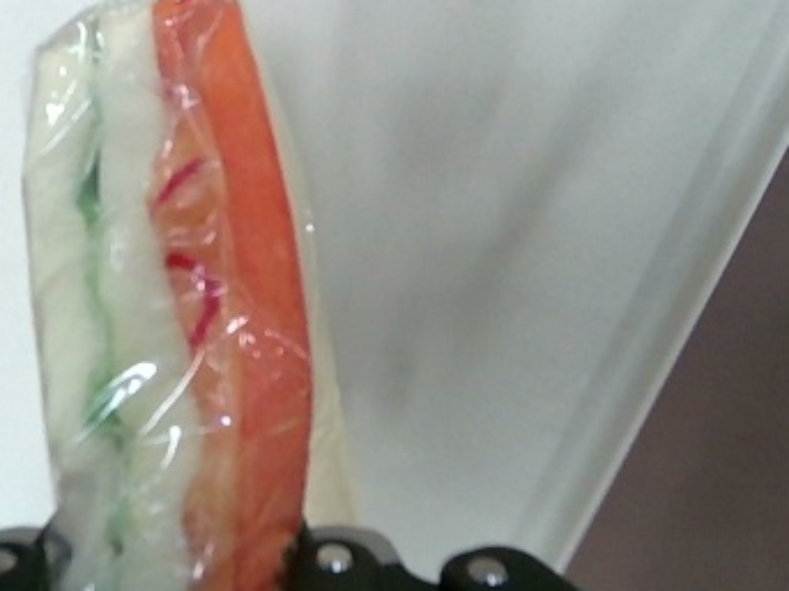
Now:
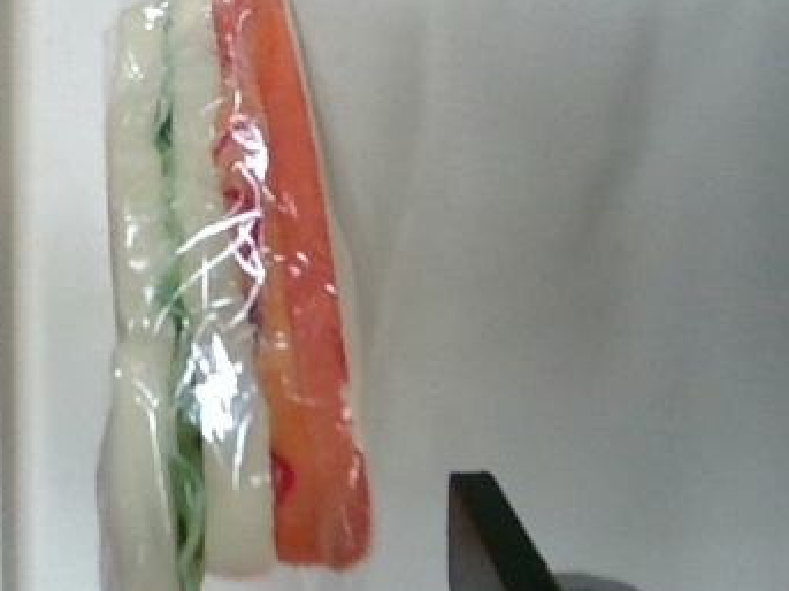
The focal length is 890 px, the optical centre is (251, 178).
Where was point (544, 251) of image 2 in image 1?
[371, 240]
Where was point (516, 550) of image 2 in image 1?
on the gripper
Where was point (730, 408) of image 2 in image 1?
[485, 403]
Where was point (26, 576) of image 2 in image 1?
out of view
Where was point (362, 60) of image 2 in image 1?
[267, 48]
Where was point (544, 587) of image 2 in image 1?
on the gripper
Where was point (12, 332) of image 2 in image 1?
out of view
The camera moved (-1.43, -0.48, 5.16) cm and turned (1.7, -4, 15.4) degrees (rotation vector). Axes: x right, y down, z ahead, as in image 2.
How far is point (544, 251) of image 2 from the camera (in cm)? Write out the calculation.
Match in image 1: (371, 240)
Lens distortion: small
With the camera's turn undone = (371, 240) rotated by (-1.7, 4, -15.4) degrees = (450, 224)
Disparity in x = 450 − 544 = -94 px
Pixels from centre = 450 − 251 = 199 px
Depth = (focal length × move right − pixels from centre × move ahead) / disparity = (890 × (-1.43) − 199 × 5.16) / (-94) = (-1272.7 − 1026.84) / (-94) = -2299.54 / (-94) = 24.5 cm
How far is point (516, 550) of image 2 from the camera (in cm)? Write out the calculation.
Match in image 1: it moves with the camera, so can't triangulate
Depth by eye ≈ 11.1 cm
